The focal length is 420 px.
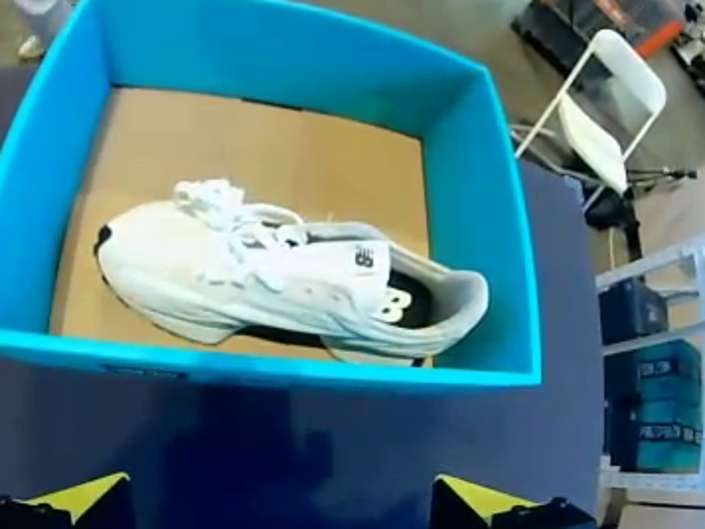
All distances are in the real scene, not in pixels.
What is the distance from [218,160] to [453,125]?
0.798ft

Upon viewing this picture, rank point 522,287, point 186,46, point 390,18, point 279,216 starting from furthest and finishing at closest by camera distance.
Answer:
point 390,18 > point 186,46 > point 522,287 > point 279,216

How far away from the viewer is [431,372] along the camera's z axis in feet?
0.775

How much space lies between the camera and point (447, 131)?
0.431 meters

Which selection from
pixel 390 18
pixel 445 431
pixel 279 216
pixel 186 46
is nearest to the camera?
pixel 279 216

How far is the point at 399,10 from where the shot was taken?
193.4cm

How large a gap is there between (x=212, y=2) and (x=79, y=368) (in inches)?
12.54

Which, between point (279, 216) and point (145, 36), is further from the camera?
point (145, 36)

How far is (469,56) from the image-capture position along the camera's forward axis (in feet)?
6.581

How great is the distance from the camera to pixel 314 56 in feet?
1.187

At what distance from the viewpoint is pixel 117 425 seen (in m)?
0.273

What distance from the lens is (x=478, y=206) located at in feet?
1.211

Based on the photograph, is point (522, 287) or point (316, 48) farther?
point (316, 48)

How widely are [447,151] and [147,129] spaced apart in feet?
1.003

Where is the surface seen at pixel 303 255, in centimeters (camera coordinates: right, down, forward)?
(-3.2, -0.6, 26.9)

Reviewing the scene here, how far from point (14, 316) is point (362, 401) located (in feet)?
0.965

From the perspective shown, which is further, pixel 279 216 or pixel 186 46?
pixel 186 46

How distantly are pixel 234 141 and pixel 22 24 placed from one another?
67.24 inches

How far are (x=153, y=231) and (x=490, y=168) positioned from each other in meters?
0.286

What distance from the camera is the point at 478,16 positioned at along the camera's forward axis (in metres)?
2.273

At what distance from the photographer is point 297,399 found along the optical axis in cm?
33.8

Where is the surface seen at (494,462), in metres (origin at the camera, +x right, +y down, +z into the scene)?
(0.162, 0.205, 0.395)

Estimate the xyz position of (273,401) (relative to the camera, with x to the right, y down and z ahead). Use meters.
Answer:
(-0.065, 0.114, 0.330)
